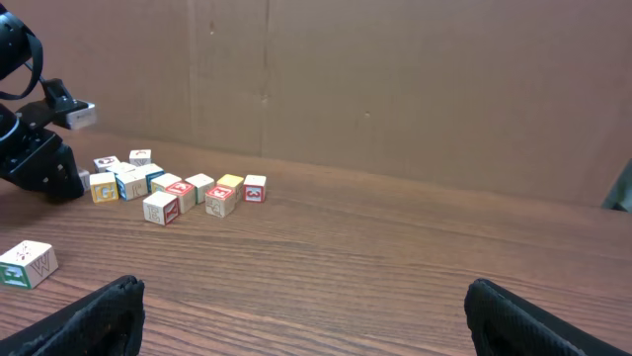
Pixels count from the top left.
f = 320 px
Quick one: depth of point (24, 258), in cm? 29.3 centimeters
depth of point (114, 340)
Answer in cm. 7.8 centimeters
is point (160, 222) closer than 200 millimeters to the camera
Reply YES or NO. NO
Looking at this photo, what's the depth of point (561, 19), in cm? 48.3 centimeters
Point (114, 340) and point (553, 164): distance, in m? 0.696 meters
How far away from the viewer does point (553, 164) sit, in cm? 57.4 centimeters
